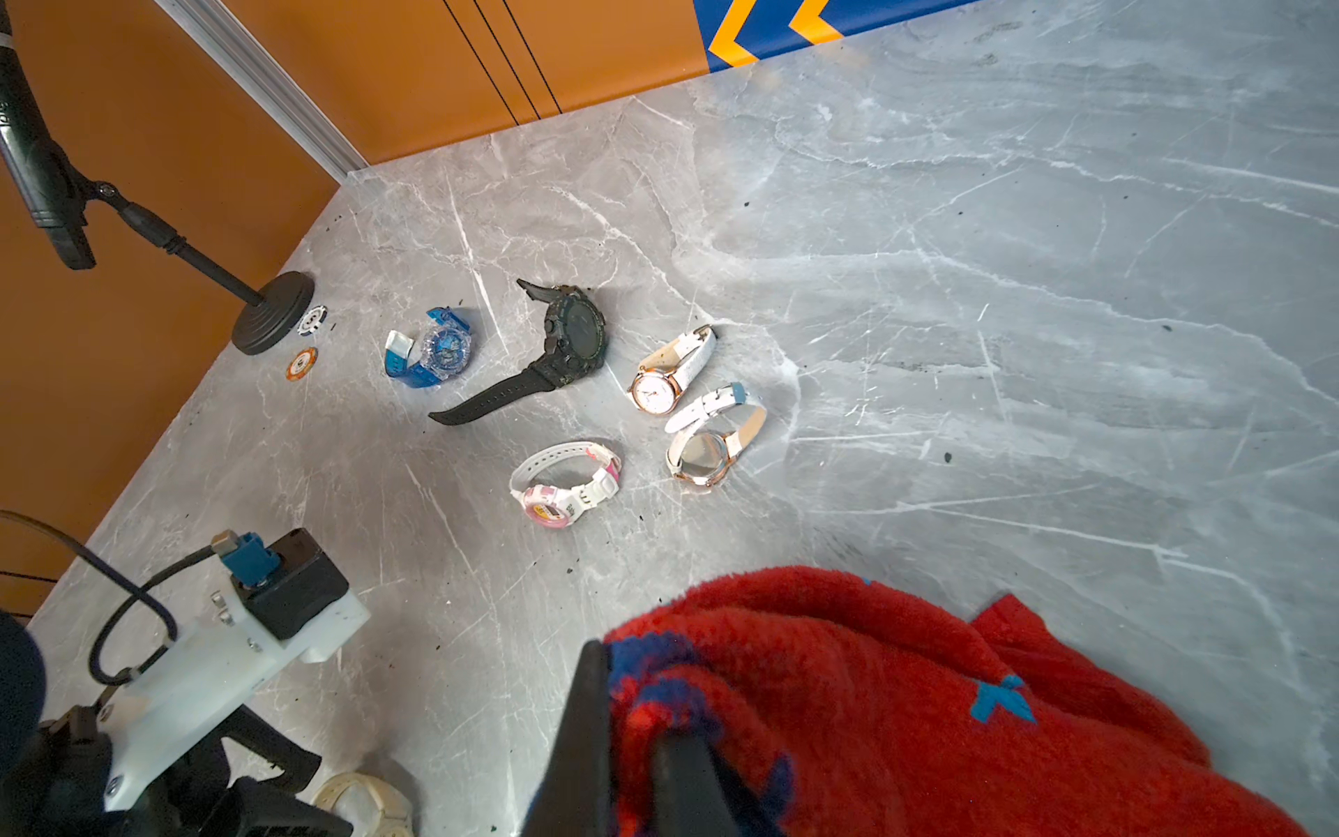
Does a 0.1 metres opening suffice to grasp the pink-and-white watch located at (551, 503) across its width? Yes.
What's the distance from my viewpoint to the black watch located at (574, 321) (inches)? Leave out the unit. 12.4
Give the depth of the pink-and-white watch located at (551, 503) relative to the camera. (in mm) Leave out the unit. 270
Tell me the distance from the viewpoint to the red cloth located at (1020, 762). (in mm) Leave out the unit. 144
